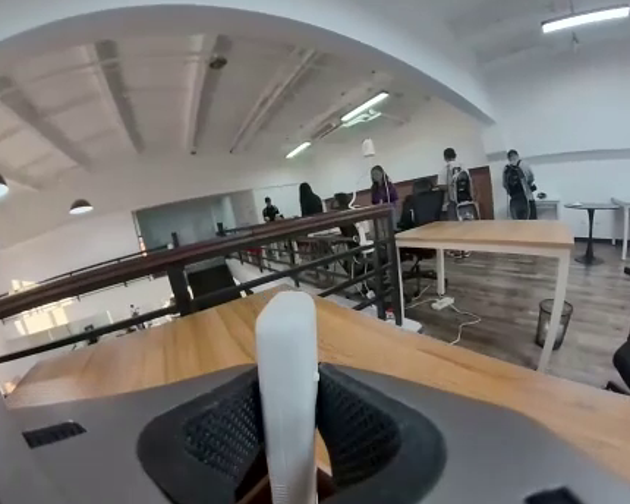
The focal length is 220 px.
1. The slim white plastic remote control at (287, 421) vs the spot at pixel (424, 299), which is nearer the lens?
slim white plastic remote control at (287, 421)
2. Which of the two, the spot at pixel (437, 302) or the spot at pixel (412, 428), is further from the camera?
spot at pixel (437, 302)
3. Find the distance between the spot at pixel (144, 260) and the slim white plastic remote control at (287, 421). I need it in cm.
95.3
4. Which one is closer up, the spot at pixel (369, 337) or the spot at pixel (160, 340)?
spot at pixel (369, 337)
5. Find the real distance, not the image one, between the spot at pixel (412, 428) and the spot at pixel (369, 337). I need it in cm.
47.1
